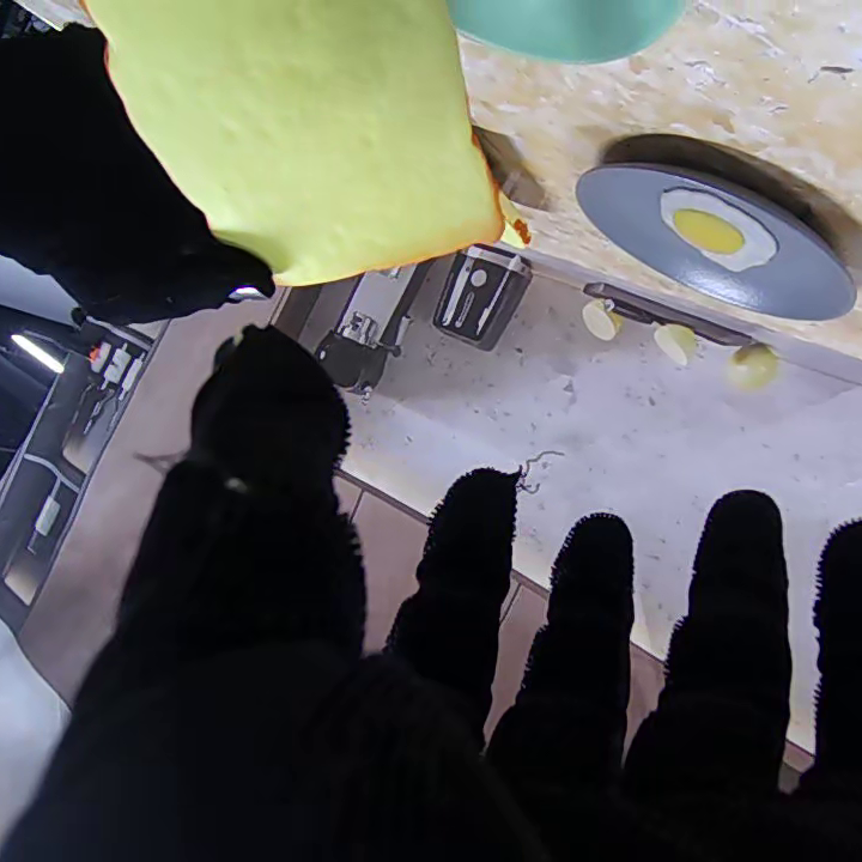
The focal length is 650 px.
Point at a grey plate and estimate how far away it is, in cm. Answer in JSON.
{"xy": [795, 289], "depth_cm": 41.6}
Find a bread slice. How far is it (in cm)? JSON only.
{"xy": [296, 99], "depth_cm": 19.9}
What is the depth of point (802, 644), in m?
0.564
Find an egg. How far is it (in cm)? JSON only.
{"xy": [716, 229], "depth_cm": 39.2}
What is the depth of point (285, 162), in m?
0.215
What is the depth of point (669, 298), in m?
0.627
